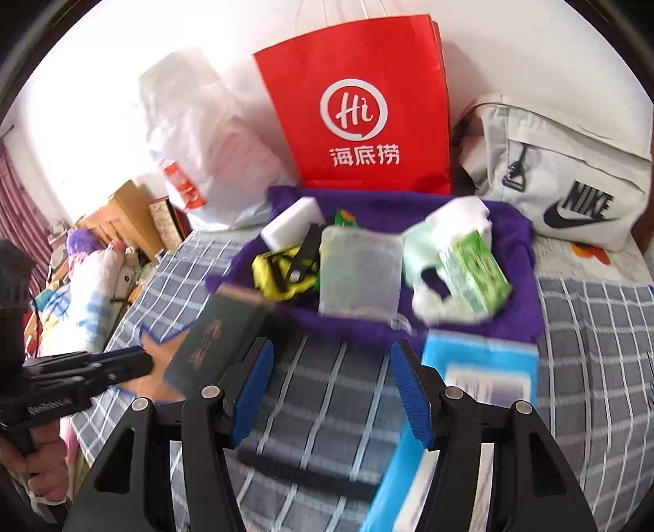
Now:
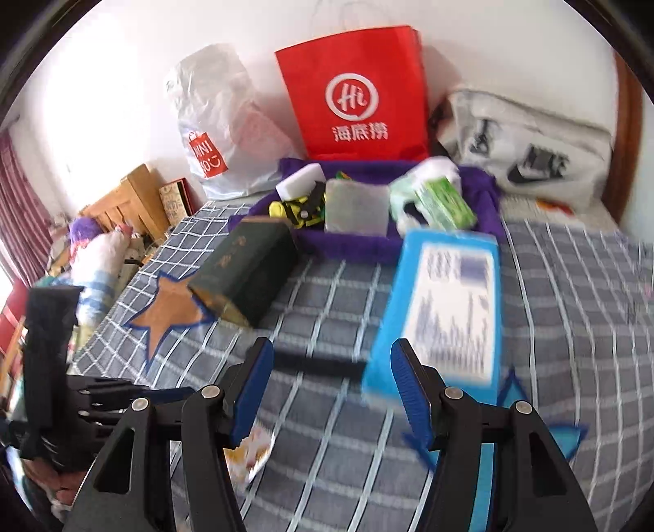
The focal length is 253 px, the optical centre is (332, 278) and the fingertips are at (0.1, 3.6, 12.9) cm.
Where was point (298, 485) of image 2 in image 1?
out of view
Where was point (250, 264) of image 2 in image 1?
[230, 357]
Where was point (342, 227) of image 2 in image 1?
[341, 304]
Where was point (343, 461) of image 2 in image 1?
out of view
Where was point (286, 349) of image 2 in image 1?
[278, 457]
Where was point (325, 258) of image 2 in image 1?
[322, 339]
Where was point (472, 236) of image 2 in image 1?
[509, 346]
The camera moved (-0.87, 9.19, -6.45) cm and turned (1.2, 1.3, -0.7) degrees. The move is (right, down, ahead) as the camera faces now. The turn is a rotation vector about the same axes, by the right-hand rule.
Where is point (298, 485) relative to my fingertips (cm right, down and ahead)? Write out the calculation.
Match in image 1: out of view, so can't triangulate
Depth by eye: about 14.7 cm
Right of the camera: about -2.7 cm
Down from the camera: about 16.2 cm
From the fingertips = (right, down, depth) - fingertips = (-2.7, 16.2, 14.7) - (0.1, 3.6, 12.9) = (-2.8, 12.6, 1.8) cm
Between the fingers? no
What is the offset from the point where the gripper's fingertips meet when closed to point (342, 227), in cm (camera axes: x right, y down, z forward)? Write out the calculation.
Match in image 1: (341, 304)
Lens distortion: small
Without the rotation = (341, 304) rotated by (-1.2, -1.3, 0.7) degrees = (335, 309)
Parallax in y = 309 - 227 = 82 px
Pixels from centre = 309 - 278 = 31 px
Depth = (focal length * move down - pixels from centre * move ahead) / parallax = (253 * 9.19 - 31 * (-6.45)) / 82 = (2325.07 - (-199.95)) / 82 = 2525.02 / 82 = 30.8 cm
Right of the camera: about 1.3 cm
Down from the camera: about -6.4 cm
From the fingertips = (right, down, depth) - fingertips = (1.3, -6.4, 30.8) - (0.1, 3.6, 12.9) = (1.2, -10.0, 17.9) cm
Between the fingers? no
